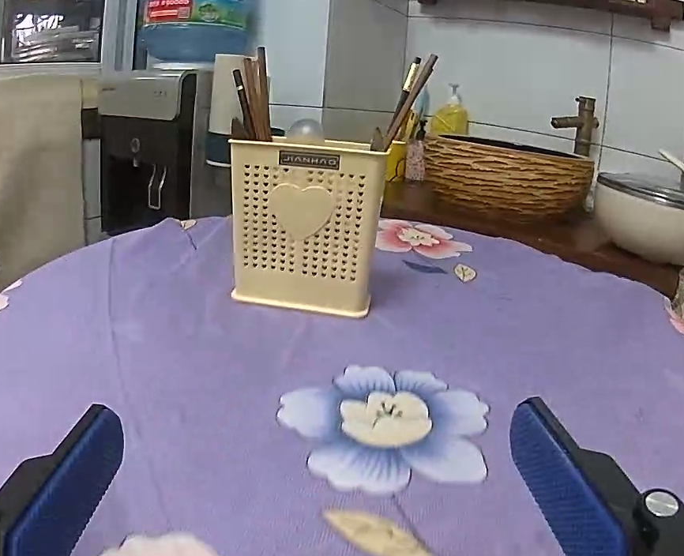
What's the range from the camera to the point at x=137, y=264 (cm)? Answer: 52.3cm
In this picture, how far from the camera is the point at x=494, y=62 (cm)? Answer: 119.0cm
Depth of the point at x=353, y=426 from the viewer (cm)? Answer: 29.9cm
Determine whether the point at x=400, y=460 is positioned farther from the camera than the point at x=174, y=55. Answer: no
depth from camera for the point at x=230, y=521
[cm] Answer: 21.4cm
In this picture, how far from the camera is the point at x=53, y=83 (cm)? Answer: 93.7cm
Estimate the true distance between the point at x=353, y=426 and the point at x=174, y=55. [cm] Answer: 97.8cm
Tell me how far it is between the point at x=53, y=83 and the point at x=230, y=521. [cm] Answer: 112.0cm
